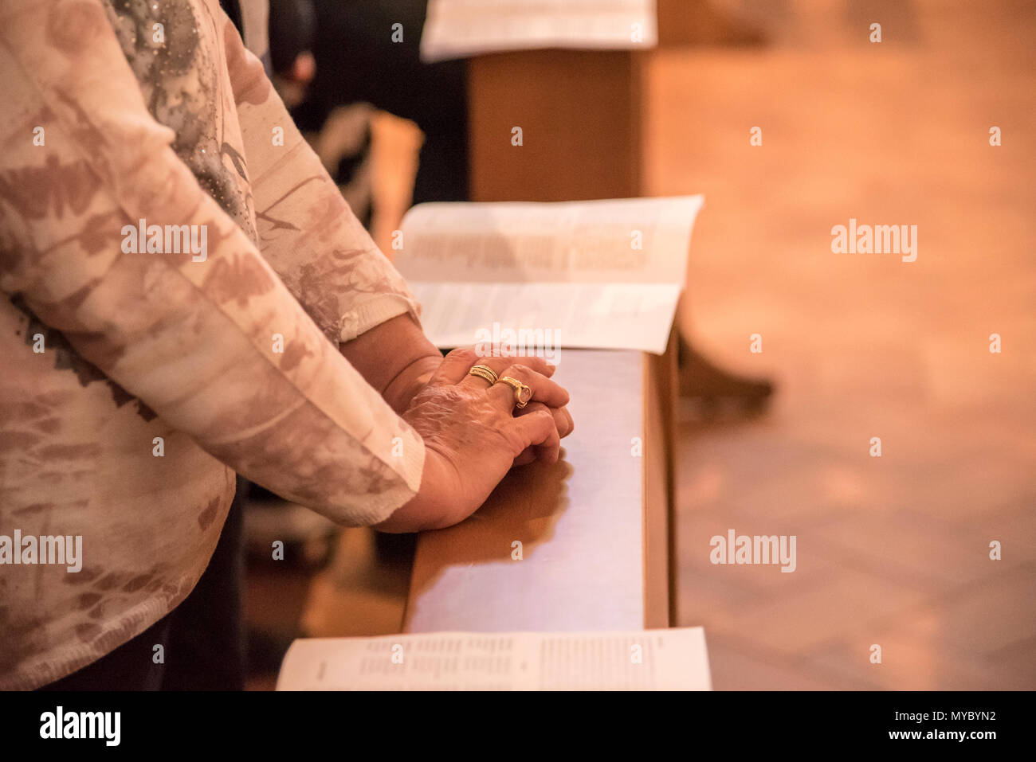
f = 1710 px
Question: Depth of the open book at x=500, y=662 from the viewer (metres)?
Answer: 1.17 m

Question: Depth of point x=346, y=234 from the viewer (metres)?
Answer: 1.50 m

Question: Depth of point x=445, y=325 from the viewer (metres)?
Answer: 1.65 m

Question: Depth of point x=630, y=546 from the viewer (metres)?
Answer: 1.30 m

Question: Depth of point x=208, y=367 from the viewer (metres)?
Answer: 1.15 m

